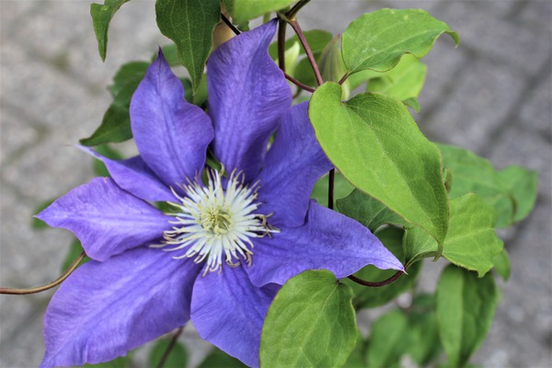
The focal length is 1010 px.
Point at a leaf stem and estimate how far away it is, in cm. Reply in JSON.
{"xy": [306, 49], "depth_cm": 35.5}
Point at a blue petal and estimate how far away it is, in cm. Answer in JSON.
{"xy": [246, 99], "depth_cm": 36.4}
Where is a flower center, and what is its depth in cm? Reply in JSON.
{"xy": [216, 222], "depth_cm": 39.9}
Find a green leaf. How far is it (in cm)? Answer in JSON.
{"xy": [382, 155], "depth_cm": 31.7}
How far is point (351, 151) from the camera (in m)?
0.314
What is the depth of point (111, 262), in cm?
36.9
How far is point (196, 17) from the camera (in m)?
0.340
